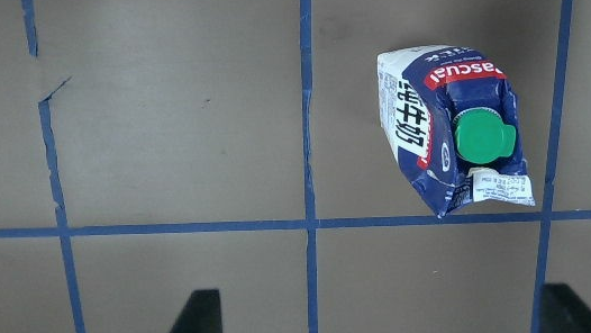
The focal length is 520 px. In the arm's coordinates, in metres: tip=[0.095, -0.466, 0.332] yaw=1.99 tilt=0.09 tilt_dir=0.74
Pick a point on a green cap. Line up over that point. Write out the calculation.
Green cap: pixel (484, 140)
Spot straight below the gripper: (341, 102)
Gap right in the image ≈ 0.077 m
Gap up in the image ≈ 0.011 m (measured parallel to the ground, though from here the point appears below the landing spot)
Image right, in the arm's axes = (cos(yaw), sin(yaw)) = (cos(1.99), sin(1.99)) = (-0.407, 0.913)
Image up, in the arm's axes = (-sin(yaw), cos(yaw)) = (-0.913, -0.407)
Move = gap right × image right + gap up × image up = 0.077 × (-0.407, 0.913) + 0.011 × (-0.913, -0.407) = (-0.041, 0.066) m
New position = tip + move = (0.095, -0.466) + (-0.041, 0.066) = (0.054, -0.400) m
Length of the move = √((-0.041)² + 0.066²) = 0.078 m
Lined up already (within 0.02 m)? 0.078 ≥ 0.02, so no
